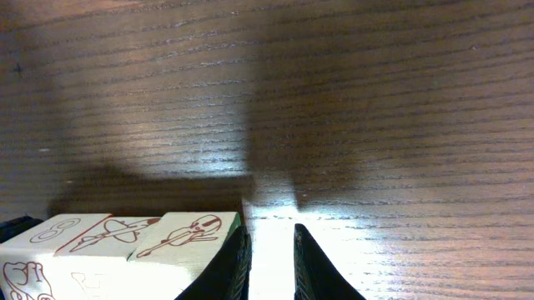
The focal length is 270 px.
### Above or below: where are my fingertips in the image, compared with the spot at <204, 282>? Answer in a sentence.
The fingertips appear above the spot at <204, 282> in the image.

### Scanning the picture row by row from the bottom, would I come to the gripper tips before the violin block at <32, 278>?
No.

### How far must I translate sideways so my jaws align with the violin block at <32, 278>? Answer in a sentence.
I'd say 8.8 cm to the left.

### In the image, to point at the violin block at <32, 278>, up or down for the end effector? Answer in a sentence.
Move down in the image.

